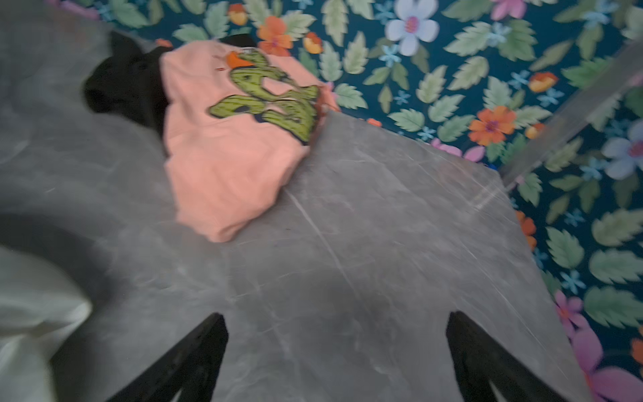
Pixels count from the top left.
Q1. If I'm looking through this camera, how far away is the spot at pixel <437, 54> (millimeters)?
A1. Approximately 398 mm.

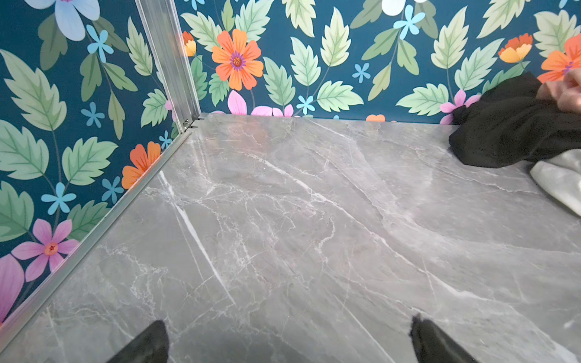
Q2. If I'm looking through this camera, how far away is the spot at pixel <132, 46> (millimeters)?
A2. Approximately 373 mm.

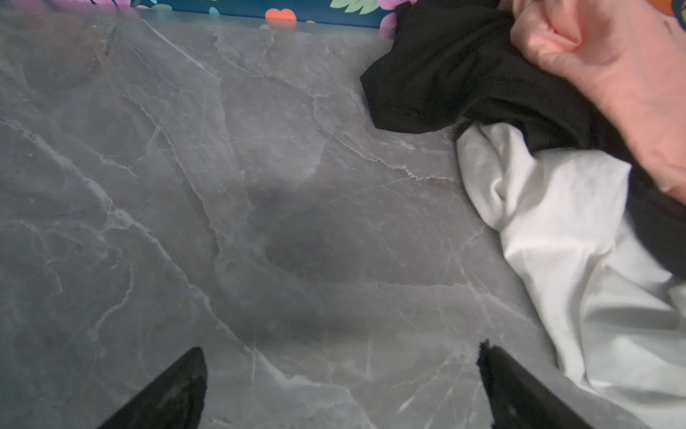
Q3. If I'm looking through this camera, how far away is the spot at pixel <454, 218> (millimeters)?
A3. Approximately 209 mm.

